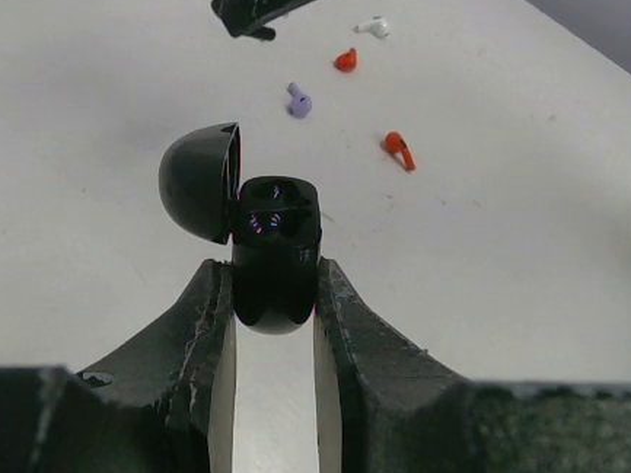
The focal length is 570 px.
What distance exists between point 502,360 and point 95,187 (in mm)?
253

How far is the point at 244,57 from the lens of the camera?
1.385 ft

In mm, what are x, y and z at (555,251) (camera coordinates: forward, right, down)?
(423, 172, 10)

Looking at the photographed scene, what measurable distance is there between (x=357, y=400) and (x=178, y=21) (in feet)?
1.357

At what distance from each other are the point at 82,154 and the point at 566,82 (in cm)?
48.7

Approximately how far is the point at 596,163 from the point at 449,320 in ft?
0.861

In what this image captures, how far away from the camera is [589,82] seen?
0.608m

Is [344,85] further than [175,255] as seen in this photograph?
Yes

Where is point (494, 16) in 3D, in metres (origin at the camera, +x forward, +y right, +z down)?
(0.622, 0.195, -0.240)

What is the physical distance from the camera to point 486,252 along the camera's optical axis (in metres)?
0.394

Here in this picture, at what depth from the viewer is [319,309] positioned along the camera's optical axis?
110mm

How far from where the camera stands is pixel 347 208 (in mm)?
370

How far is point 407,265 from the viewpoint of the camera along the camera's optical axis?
1.183 feet

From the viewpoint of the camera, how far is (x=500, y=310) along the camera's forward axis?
1.204 feet

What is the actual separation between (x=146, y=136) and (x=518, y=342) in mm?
259

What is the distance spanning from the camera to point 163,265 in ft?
0.972

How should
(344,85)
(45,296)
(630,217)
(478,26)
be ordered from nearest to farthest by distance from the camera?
(45,296)
(344,85)
(630,217)
(478,26)

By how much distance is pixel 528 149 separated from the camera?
0.489m

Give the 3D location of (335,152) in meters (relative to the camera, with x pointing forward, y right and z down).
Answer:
(0.398, 0.014, -0.059)

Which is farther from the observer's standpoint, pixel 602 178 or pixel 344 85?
pixel 602 178

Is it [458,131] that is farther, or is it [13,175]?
[458,131]

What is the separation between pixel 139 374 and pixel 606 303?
0.404 meters

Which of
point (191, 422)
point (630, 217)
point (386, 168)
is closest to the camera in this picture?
point (191, 422)
